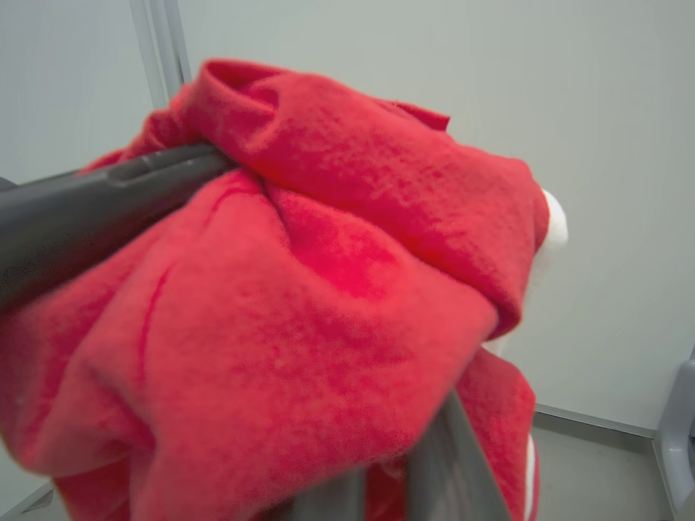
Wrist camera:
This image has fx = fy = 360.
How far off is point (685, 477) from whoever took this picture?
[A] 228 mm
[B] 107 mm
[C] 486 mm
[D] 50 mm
C
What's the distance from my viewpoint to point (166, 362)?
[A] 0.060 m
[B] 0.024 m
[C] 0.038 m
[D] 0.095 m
A
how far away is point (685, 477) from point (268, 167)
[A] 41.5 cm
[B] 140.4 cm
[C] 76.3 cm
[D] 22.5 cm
C
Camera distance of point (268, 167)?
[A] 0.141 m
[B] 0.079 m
B
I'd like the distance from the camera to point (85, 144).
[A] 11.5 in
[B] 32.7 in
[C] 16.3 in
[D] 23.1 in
D
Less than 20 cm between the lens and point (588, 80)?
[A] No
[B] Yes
A
